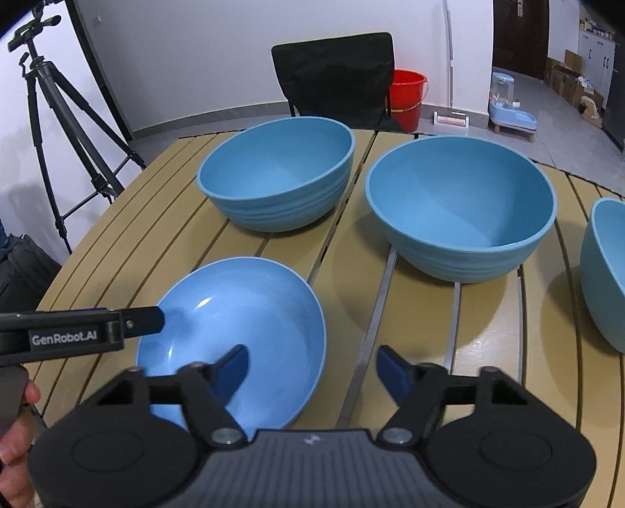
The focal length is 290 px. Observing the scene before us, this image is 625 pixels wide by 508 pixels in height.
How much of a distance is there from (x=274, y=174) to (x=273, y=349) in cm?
19.9

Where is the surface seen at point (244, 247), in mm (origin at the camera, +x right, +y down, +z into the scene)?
(-67, -33, 272)

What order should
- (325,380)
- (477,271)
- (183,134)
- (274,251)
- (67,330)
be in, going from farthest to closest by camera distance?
(183,134) → (274,251) → (325,380) → (477,271) → (67,330)

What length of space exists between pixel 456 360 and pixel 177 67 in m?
2.35

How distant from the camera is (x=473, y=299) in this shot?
0.20m

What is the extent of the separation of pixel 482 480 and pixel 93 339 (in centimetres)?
15.7

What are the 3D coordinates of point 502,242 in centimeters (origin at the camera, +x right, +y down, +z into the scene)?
(16.2, -3.5, 21.0)

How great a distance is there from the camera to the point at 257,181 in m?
0.30

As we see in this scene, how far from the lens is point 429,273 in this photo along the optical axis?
192 millimetres

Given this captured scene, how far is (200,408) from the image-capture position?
65 mm

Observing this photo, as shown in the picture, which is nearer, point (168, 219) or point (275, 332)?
point (275, 332)

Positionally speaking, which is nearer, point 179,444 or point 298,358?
point 179,444

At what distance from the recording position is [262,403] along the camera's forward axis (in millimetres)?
179

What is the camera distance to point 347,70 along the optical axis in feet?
2.20

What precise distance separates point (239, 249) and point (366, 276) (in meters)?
0.12

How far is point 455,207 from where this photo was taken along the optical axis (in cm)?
24.1

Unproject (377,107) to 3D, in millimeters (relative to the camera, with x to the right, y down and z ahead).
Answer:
(199, -549, 777)

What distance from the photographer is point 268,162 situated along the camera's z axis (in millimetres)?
300

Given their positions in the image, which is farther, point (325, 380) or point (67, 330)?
point (325, 380)

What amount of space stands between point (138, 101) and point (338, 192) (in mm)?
2692

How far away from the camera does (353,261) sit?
0.786ft

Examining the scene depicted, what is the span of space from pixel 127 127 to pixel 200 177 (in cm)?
289.5

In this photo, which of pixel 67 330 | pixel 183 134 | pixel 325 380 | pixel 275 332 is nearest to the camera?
pixel 67 330
